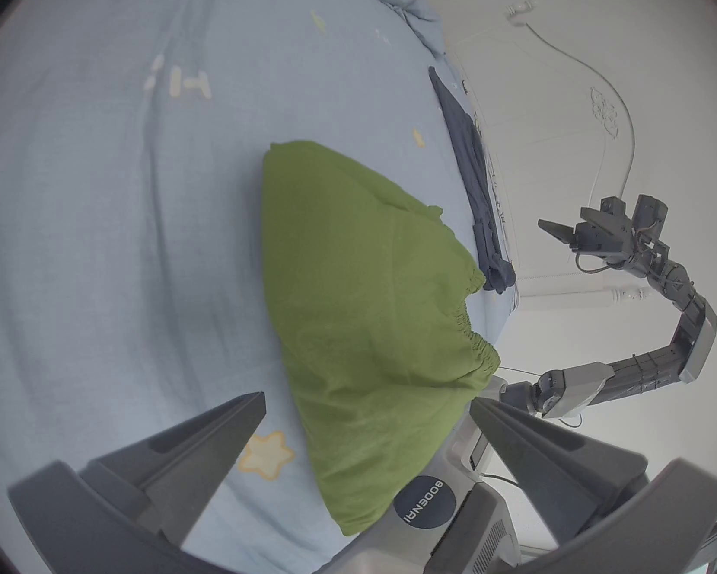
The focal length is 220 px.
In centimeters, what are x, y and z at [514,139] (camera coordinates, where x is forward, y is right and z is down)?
(68.4, 63.3, -60.8)

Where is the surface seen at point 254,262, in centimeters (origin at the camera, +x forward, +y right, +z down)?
(12.6, -6.2, -1.5)

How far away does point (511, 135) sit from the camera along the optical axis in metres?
0.69

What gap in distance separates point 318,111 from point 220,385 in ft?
0.73

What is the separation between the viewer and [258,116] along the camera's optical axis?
0.423 ft

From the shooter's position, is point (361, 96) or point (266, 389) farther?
point (361, 96)

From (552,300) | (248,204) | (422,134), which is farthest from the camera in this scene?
(552,300)

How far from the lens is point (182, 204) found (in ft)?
0.32

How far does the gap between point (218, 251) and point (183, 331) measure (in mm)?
46

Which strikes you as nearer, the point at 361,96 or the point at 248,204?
the point at 248,204

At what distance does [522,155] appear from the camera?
2.233 feet

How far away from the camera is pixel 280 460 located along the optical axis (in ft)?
0.39

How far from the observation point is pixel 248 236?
124 mm

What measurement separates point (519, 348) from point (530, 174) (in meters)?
0.67

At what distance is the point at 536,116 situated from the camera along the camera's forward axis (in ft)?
1.95

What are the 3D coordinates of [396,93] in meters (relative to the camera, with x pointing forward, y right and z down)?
(0.280, 0.057, -0.305)

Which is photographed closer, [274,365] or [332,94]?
[274,365]

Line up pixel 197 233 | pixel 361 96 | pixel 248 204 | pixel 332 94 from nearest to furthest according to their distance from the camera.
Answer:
pixel 197 233, pixel 248 204, pixel 332 94, pixel 361 96

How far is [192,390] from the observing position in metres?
0.09

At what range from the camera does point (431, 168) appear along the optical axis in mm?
329

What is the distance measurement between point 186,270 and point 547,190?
104.4cm

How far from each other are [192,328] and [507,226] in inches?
39.61

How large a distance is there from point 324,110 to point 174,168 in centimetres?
14.6
